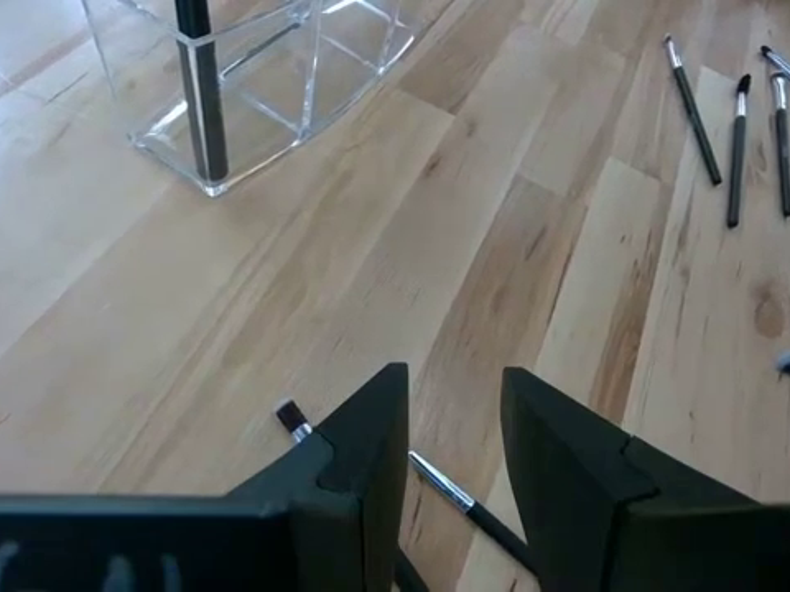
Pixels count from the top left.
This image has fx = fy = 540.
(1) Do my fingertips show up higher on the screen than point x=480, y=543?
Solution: yes
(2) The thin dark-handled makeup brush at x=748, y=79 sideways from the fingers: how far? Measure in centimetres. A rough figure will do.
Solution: 23 cm right
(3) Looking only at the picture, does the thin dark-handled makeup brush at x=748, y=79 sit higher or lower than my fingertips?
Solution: higher
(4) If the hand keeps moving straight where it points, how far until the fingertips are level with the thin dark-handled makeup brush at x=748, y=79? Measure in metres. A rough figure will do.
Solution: around 0.32 m
